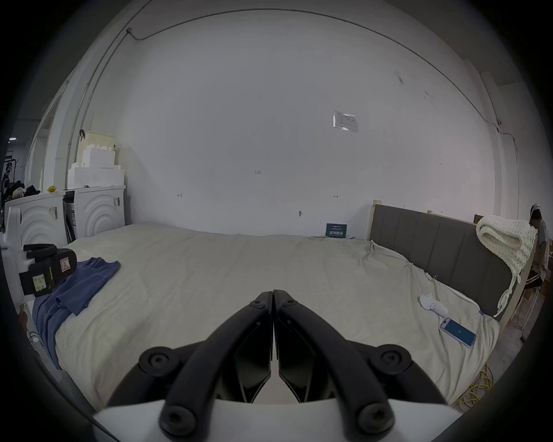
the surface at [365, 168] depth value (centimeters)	116.4
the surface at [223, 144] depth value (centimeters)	111.1
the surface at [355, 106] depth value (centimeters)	105.9
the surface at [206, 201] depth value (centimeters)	118.7
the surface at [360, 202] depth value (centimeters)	121.2
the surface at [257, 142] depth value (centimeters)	111.7
